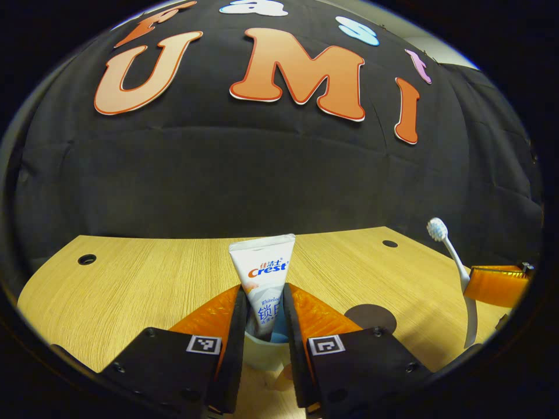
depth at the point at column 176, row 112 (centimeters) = 30.9
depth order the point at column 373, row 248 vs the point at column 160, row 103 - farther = point at column 373, row 248
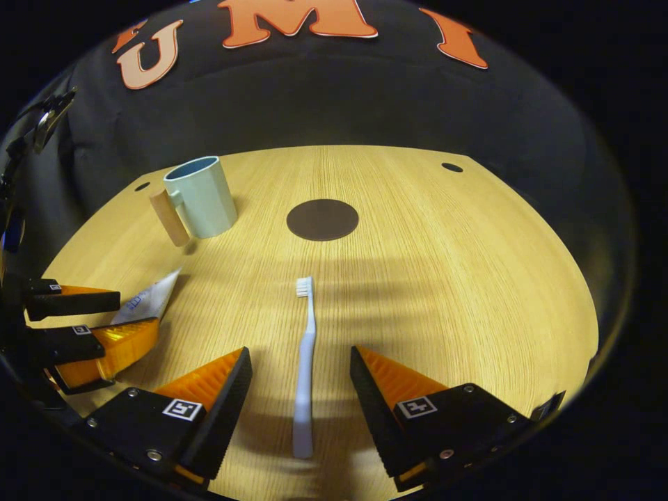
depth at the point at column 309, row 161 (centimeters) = 44.5
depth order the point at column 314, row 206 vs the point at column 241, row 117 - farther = point at column 241, row 117
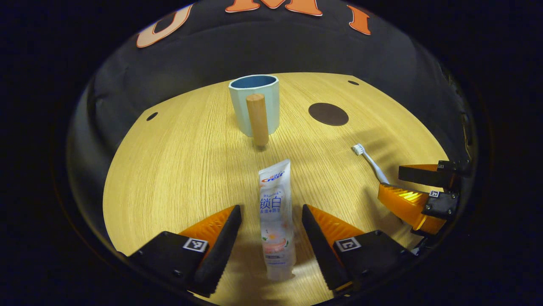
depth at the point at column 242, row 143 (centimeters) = 20.4
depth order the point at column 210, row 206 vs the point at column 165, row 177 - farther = point at column 165, row 177
